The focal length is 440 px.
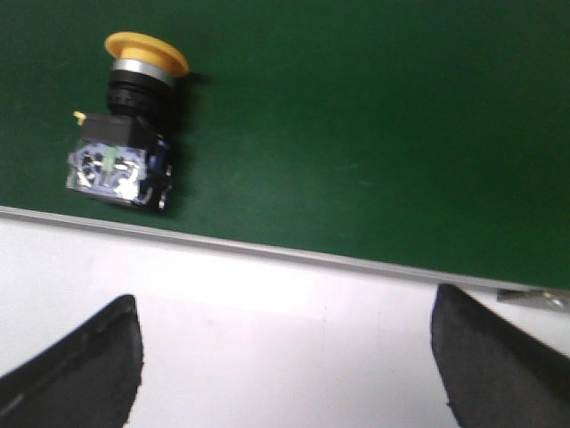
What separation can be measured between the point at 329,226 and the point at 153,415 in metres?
0.17

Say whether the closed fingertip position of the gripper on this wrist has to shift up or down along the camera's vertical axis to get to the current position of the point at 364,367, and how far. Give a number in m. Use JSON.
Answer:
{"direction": "down", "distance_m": 0.064}

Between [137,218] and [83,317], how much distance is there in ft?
0.36

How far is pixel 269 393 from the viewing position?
0.857 feet

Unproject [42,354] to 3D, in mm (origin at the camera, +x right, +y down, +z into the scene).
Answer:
(-47, 29, 86)

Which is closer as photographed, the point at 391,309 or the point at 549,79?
the point at 549,79

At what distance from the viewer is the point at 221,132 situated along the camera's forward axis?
0.23 m

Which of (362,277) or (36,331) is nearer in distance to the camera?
(362,277)

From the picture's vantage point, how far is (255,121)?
0.23 m

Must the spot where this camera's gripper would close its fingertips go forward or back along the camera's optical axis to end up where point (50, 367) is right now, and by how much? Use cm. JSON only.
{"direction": "back", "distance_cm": 3.7}

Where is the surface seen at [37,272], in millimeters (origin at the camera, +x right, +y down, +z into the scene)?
(-166, 47, 301)

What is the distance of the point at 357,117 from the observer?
217 millimetres

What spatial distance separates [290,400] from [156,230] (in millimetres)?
128

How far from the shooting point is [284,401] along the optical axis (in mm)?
259

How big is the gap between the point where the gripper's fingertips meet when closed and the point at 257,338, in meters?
0.16

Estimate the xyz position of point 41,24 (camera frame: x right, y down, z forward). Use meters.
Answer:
(-0.141, -0.105, 0.259)

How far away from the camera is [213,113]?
0.23 m

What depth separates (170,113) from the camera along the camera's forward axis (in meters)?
0.23

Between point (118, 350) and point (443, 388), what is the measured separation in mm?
209

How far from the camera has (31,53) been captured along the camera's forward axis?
255 millimetres

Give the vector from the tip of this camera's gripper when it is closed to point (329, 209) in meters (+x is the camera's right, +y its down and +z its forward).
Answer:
(0.020, -0.029, 0.092)

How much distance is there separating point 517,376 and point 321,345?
0.635 feet

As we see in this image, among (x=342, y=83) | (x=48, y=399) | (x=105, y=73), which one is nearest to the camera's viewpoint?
(x=48, y=399)

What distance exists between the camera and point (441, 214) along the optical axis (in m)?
0.20

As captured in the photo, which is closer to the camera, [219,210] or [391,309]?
[219,210]

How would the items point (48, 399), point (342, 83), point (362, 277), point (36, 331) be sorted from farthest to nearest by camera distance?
point (36, 331), point (362, 277), point (342, 83), point (48, 399)

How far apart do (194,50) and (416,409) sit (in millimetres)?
234
